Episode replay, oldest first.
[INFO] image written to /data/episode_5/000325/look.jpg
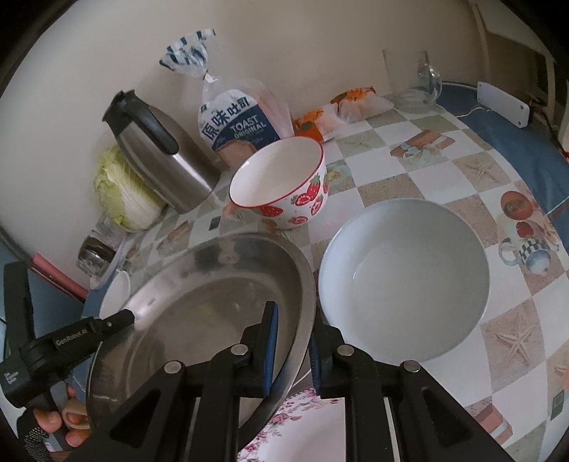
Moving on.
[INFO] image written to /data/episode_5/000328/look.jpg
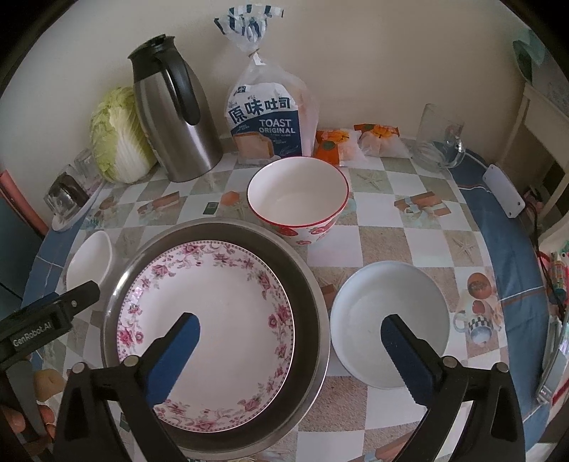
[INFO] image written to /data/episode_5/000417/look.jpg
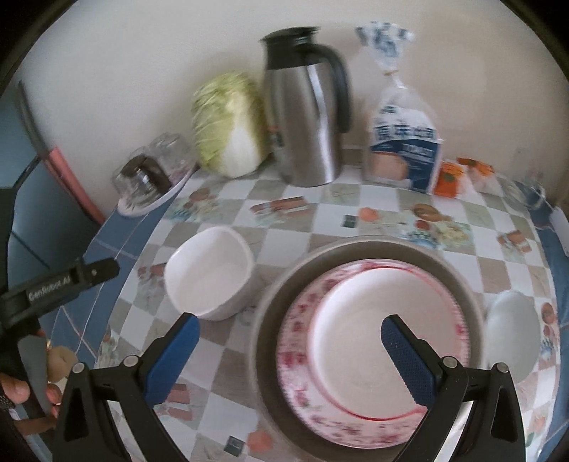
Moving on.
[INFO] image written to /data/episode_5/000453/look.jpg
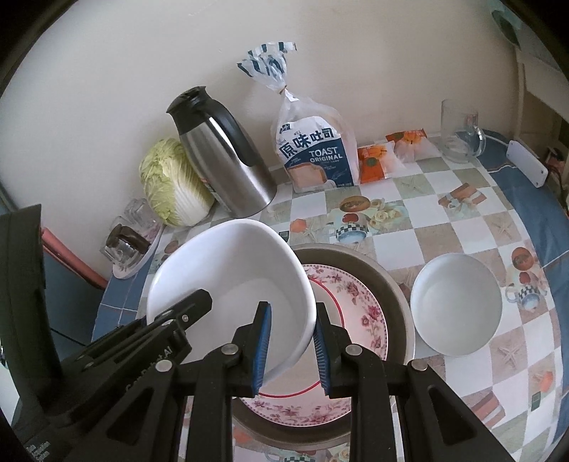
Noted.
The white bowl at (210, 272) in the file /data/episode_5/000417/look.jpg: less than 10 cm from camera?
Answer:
No
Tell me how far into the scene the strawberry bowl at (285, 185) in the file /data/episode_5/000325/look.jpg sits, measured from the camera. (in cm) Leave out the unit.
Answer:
27.0
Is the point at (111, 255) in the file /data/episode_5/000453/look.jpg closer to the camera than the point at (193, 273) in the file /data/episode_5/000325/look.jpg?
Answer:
No
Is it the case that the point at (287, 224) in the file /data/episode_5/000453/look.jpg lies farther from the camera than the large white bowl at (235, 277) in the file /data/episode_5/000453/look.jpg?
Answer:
Yes
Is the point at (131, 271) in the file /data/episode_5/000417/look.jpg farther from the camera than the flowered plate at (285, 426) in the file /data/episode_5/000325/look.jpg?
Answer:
Yes
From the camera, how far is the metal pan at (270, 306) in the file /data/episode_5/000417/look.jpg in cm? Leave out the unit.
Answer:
19.8
